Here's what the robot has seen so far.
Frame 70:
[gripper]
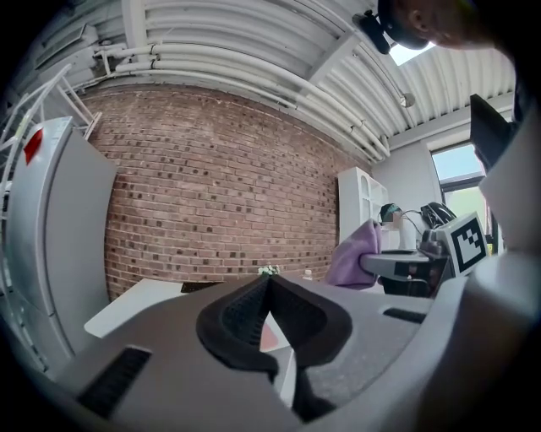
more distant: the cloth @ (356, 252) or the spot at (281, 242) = spot at (281, 242)
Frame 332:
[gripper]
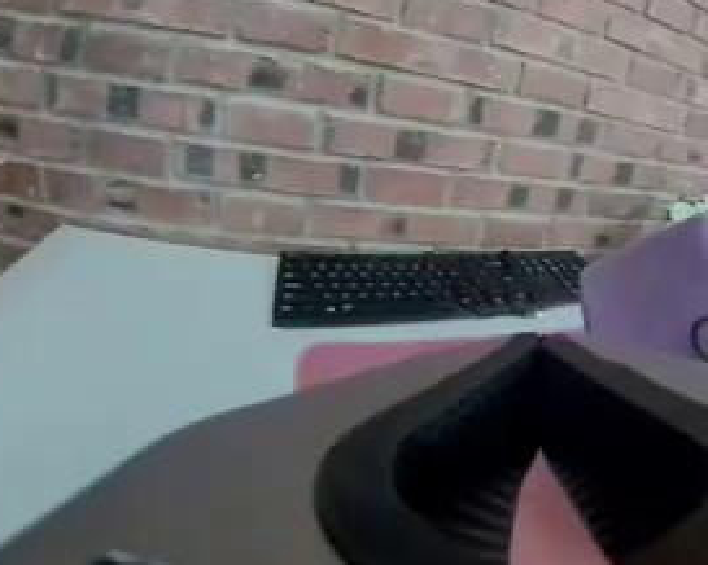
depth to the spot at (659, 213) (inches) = 23
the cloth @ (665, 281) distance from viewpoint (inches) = 7
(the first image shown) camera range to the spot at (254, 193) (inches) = 41
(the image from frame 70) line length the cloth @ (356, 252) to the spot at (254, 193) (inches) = 37
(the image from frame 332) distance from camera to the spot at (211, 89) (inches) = 18
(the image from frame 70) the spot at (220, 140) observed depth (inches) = 37
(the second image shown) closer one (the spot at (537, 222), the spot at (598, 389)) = spot at (598, 389)
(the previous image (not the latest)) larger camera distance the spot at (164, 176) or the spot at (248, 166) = spot at (248, 166)
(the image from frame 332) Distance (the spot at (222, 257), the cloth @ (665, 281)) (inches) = 20
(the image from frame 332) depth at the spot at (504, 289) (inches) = 19
